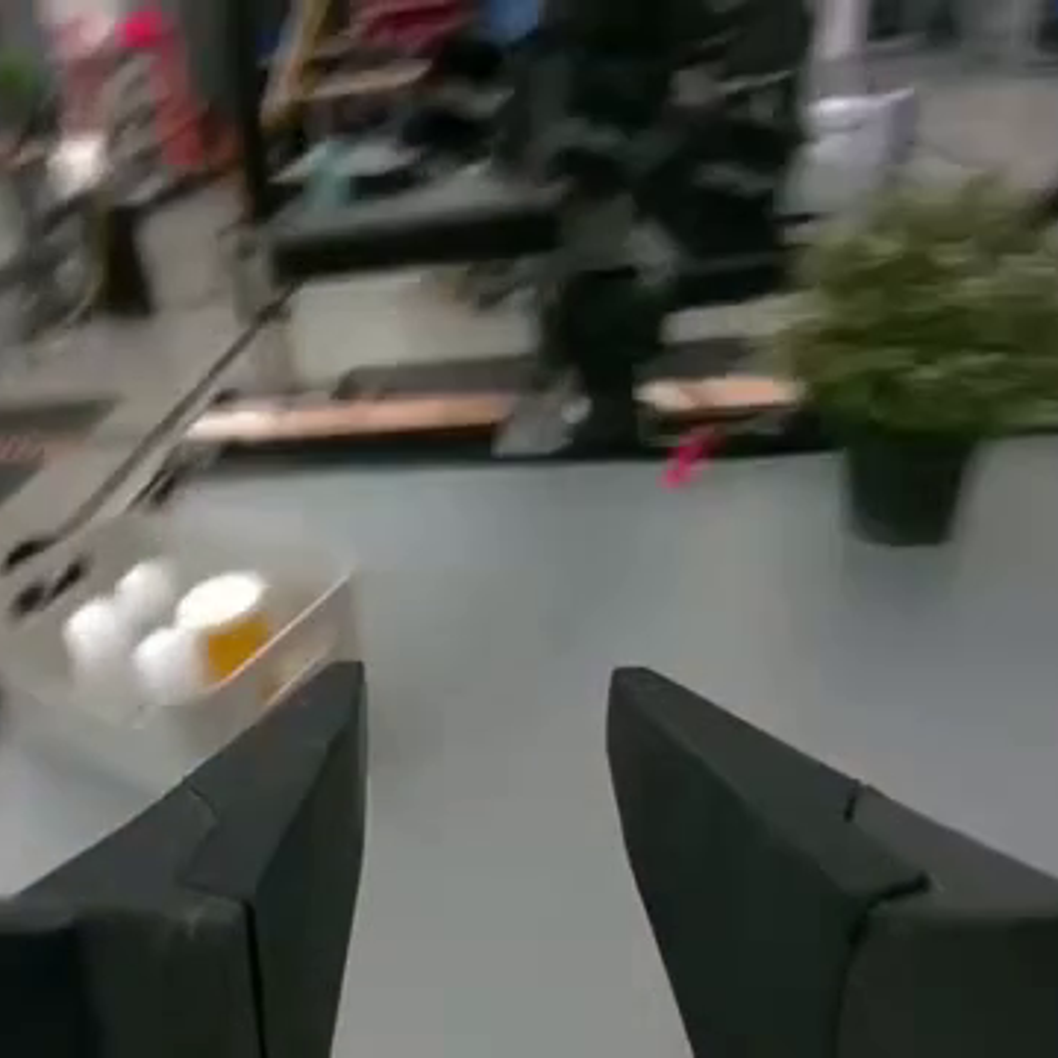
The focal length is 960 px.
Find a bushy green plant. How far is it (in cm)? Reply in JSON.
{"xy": [927, 324], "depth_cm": 48.3}
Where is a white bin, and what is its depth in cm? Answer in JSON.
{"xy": [177, 636], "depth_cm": 49.6}
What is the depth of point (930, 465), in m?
0.546
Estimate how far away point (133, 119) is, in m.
4.068
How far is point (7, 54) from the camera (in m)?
3.895
